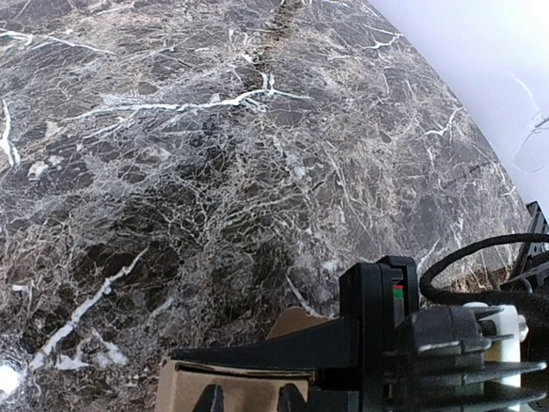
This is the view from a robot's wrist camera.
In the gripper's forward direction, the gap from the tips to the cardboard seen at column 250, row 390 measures 0.9 cm.
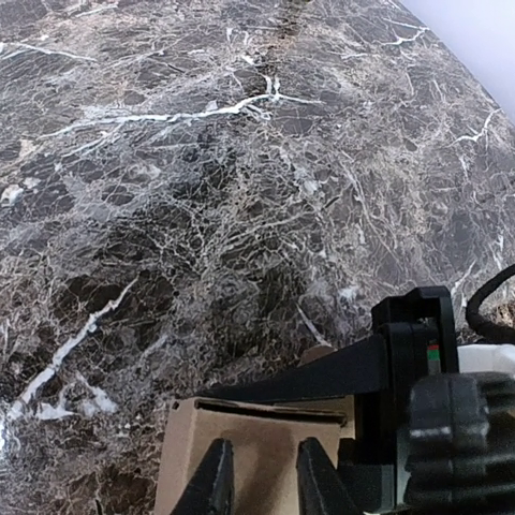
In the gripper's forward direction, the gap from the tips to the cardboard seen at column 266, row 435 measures 0.9 cm.
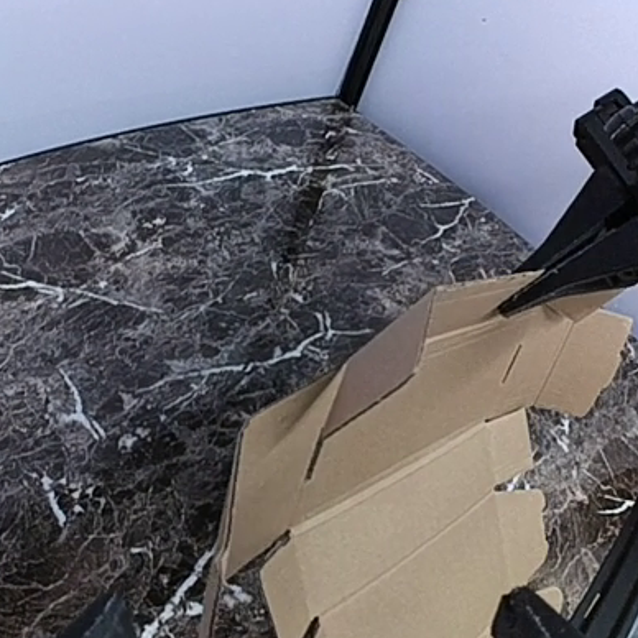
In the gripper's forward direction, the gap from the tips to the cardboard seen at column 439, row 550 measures 17.8 cm.
